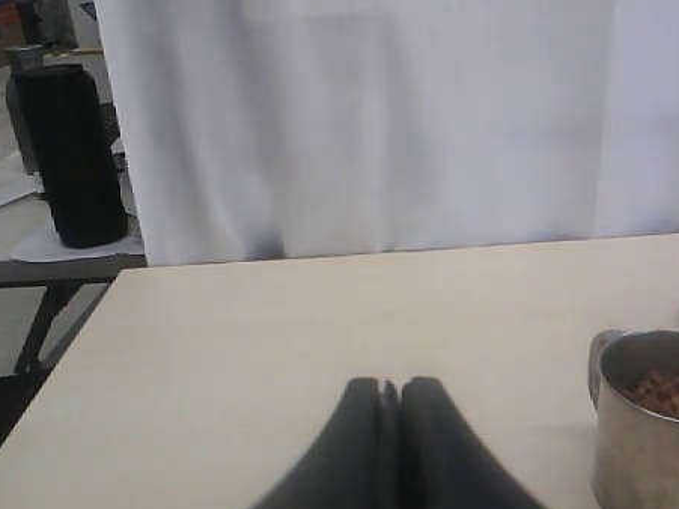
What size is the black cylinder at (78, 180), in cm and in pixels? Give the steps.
Real span ≈ 18.5 cm
Edge pixels: (49, 65), (96, 246)
Span in pixels = √((96 − 49)² + (246 − 65)²) = 187 px
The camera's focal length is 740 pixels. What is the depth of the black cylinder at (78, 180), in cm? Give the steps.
Distance = focal length × real span / span in pixels = 740 × 18.5 / 187 = 73.2 cm
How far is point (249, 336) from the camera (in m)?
0.581
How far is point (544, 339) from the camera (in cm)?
54.9
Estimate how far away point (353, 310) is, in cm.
60.5
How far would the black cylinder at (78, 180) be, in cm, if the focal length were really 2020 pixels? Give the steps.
Distance = focal length × real span / span in pixels = 2020 × 18.5 / 187 = 199.8 cm
